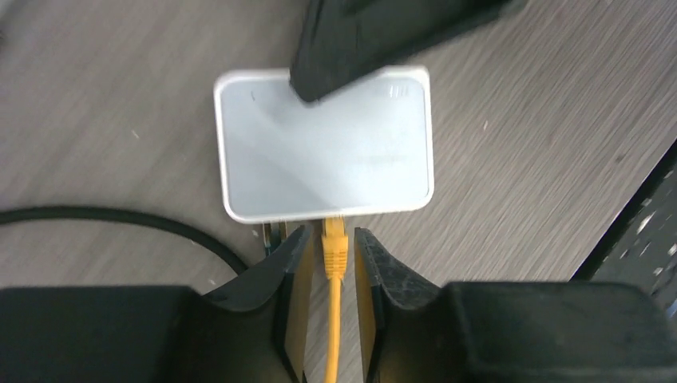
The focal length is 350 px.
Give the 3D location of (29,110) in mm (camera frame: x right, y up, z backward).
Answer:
(-151, 40, -166)

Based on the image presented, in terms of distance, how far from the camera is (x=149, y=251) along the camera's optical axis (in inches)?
7.01

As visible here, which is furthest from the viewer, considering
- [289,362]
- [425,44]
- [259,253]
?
[259,253]

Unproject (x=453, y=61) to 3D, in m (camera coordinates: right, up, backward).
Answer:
(0.065, 0.074, -0.195)

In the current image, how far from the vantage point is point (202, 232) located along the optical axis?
0.18 metres

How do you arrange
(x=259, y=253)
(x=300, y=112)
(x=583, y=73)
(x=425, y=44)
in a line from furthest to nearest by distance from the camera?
(x=583, y=73), (x=259, y=253), (x=300, y=112), (x=425, y=44)

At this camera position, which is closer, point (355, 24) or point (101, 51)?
point (355, 24)

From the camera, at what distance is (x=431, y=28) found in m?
0.11

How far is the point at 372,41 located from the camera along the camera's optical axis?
11.6cm

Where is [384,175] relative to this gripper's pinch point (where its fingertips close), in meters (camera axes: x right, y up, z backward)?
(0.026, 0.026, -0.021)

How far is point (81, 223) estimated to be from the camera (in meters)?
0.17

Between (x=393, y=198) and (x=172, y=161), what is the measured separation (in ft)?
0.38

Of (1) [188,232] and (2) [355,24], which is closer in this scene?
(2) [355,24]

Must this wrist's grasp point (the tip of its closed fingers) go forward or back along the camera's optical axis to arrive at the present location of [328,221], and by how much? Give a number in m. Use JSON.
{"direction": "forward", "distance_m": 0.029}

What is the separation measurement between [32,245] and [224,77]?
12.8cm

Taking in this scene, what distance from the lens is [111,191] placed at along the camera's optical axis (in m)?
0.17

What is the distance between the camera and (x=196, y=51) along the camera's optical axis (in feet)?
0.57

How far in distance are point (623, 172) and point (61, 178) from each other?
32.3cm

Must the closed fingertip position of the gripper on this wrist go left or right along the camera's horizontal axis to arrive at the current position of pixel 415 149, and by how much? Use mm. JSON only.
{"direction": "right", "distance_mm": 41}

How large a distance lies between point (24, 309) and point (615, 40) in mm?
287

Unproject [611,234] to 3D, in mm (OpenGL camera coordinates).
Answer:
(176, -28, -219)

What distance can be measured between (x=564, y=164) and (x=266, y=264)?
19.7cm

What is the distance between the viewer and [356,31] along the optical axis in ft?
0.38

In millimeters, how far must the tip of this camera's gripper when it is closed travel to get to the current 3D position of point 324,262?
47

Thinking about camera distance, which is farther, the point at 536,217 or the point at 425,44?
the point at 536,217

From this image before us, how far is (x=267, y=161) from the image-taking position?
0.533 ft

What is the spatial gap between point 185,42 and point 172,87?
2.4cm
